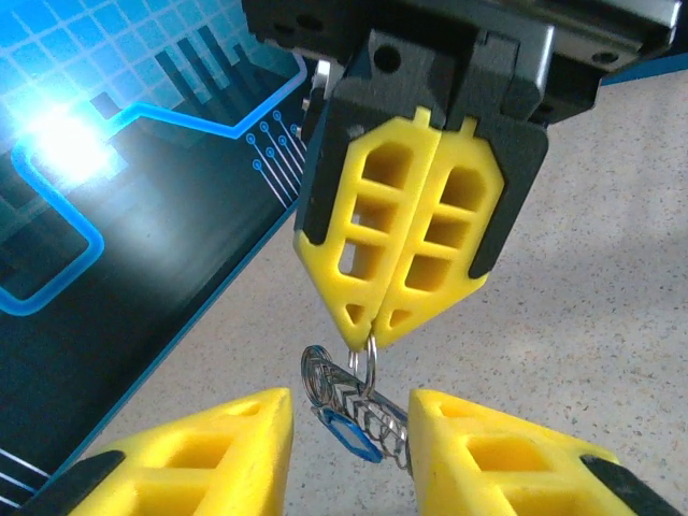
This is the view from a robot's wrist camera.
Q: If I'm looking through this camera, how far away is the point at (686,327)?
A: 283 mm
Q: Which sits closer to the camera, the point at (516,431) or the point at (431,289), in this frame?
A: the point at (516,431)
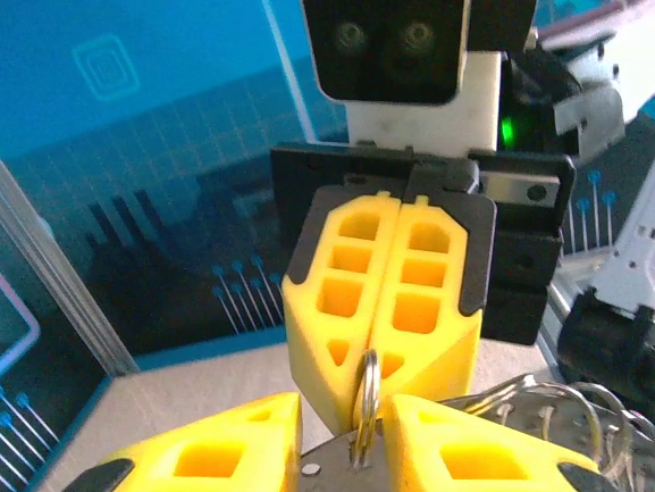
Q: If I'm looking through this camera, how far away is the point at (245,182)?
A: 684 mm
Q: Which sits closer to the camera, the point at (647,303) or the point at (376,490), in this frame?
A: the point at (376,490)
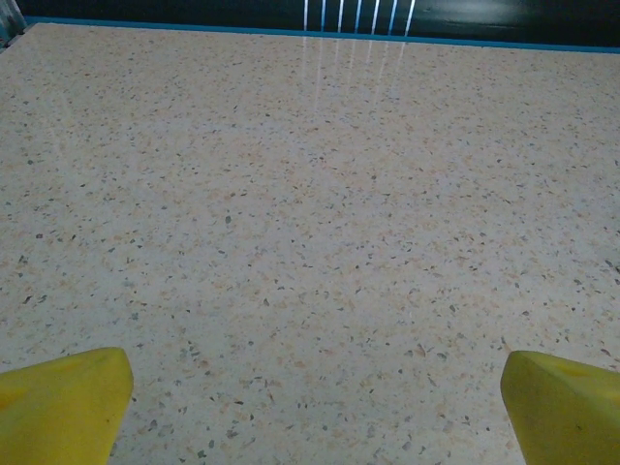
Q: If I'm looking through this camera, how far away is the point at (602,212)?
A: 230 mm
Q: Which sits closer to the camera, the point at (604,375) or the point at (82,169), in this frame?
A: the point at (604,375)
